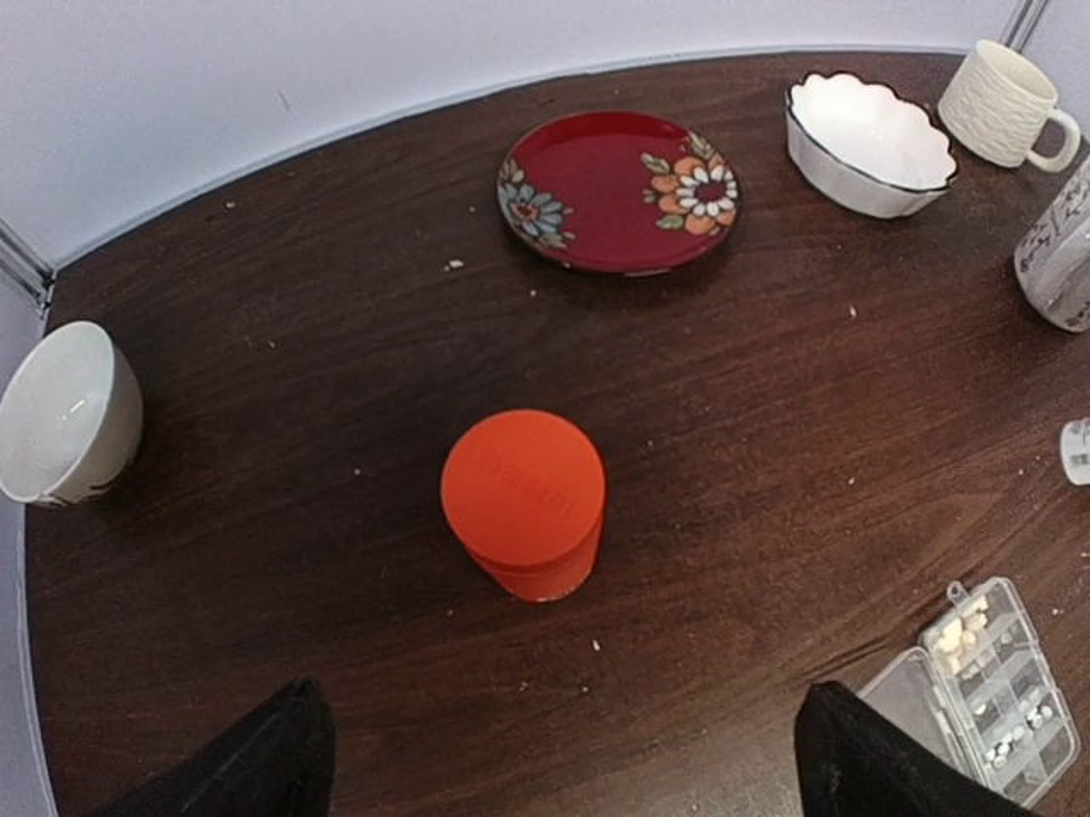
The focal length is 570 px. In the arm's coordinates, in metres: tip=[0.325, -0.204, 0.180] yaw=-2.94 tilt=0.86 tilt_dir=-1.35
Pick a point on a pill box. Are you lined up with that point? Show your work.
Pill box: at (975, 693)
Going straight down, the gripper lands at: (574, 694)
Offset right in the picture ≈ 0.216 m
Offset up in the picture ≈ -0.024 m
Picture right, in the arm's axes = (cos(yaw), sin(yaw)) = (cos(-2.94), sin(-2.94)) = (-0.980, -0.200)
Picture up, in the arm's axes = (-sin(yaw), cos(yaw)) = (0.200, -0.980)
Move = offset right × picture right + offset up × picture up = 0.216 × (-0.980, -0.200) + (-0.024) × (0.200, -0.980) = (-0.216, -0.020) m
Target = tip + move = (0.325, -0.204) + (-0.216, -0.020) = (0.109, -0.224) m
Distance to move = √((-0.216)² + (-0.020)²) = 0.217 m
Lined up (within 0.02 m)? 0.217 ≥ 0.02, so no
